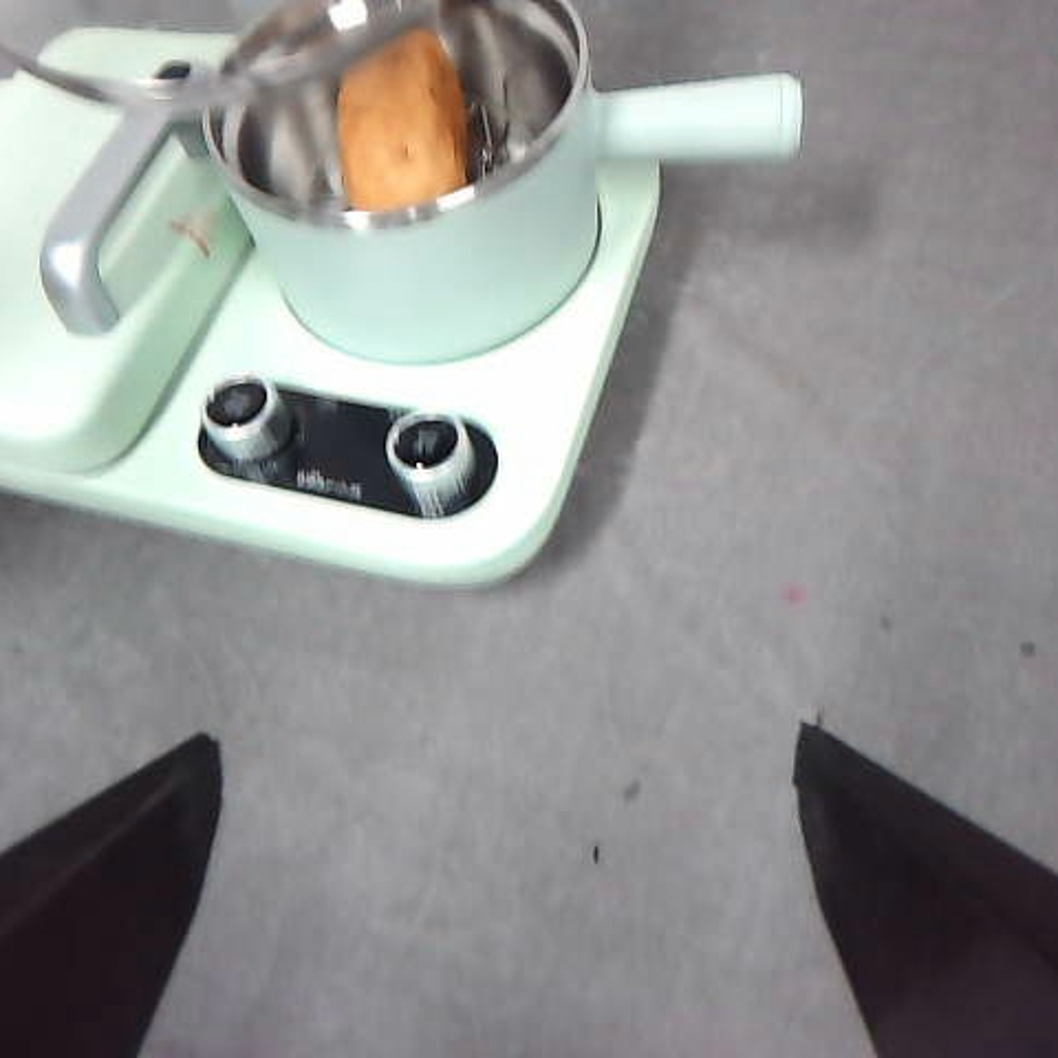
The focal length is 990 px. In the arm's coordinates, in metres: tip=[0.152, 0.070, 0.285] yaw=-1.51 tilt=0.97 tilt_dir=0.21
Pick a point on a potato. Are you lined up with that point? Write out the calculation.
Potato: pixel (400, 124)
Going straight down, the gripper lands at: (668, 1033)
Gap right in the picture ≈ -0.066 m
Gap up in the picture ≈ 0.298 m
Picture right, in the arm's axes = (cos(yaw), sin(yaw)) = (cos(-1.51), sin(-1.51)) = (0.061, -0.998)
Picture up, in the arm's axes = (-sin(yaw), cos(yaw)) = (0.998, 0.061)
Move = gap right × picture right + gap up × picture up = -0.066 × (0.061, -0.998) + 0.298 × (0.998, 0.061) = (0.293, 0.084) m
New position = tip + move = (0.152, 0.070) + (0.293, 0.084) = (0.445, 0.154) m
Distance to move = √(0.293² + 0.084²) = 0.305 m
Lined up (within 0.02 m)? 0.305 ≥ 0.02, so no
